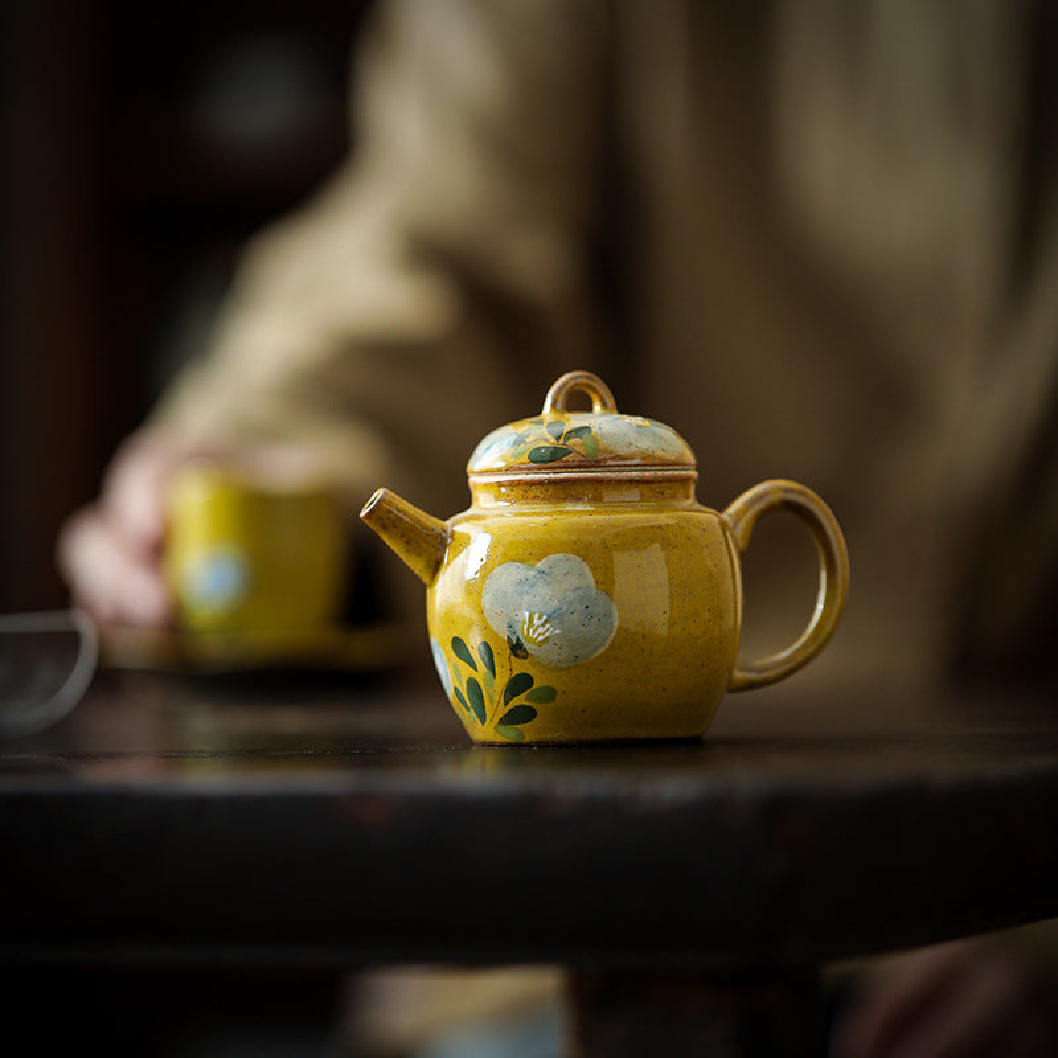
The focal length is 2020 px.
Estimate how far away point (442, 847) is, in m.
0.414
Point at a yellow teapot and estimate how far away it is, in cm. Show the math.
Pixel: (598, 578)
Edge pixels: (360, 515), (844, 602)
Size in the image = √((844 − 360)² + (602 − 515)²) = 492 px
Physical size ≈ 12.4 cm
Distance = focal length × physical size / size in the image = 2020 × 12.4 / 492 = 50.9 cm
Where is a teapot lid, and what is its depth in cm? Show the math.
Pixel: (581, 438)
Edge pixels: (475, 448), (681, 438)
Size in the image = √((681 − 475)² + (448 − 438)²) = 206 px
Physical size ≈ 5.3 cm
Distance = focal length × physical size / size in the image = 2020 × 5.3 / 206 = 52.0 cm
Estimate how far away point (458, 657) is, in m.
0.515
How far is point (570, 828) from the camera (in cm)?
41.1
